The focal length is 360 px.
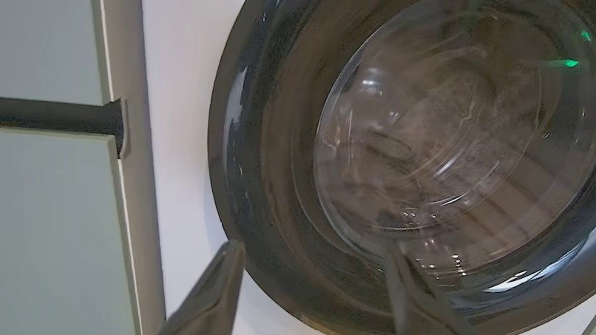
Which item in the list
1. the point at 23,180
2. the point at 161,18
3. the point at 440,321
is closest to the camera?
the point at 440,321

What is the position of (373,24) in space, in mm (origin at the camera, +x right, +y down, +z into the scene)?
(63, -119, 311)

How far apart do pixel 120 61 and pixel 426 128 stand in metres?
0.290

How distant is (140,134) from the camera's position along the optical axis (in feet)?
1.173

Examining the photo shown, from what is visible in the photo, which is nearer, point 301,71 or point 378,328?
point 301,71

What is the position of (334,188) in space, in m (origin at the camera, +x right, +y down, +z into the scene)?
(0.038, 0.023, 0.377)

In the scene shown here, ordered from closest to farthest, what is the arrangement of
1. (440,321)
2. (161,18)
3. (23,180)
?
(440,321) < (161,18) < (23,180)

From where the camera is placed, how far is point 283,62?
0.301 metres

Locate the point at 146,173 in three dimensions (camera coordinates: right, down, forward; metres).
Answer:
(-0.154, 0.007, 0.376)

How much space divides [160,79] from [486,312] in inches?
16.52

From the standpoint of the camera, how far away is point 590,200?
1.169 feet

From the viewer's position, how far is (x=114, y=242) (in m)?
0.388

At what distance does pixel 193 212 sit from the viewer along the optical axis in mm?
373

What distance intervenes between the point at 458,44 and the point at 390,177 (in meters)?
0.142

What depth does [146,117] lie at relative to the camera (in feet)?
1.149

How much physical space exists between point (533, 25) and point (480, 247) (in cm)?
23.6

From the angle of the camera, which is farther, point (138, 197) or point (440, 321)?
point (138, 197)

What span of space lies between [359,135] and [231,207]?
14.3 centimetres

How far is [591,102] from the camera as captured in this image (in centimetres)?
33.9

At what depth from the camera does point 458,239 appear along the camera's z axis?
409mm

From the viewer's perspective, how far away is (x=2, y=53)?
1.001ft

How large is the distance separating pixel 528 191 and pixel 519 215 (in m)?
0.030
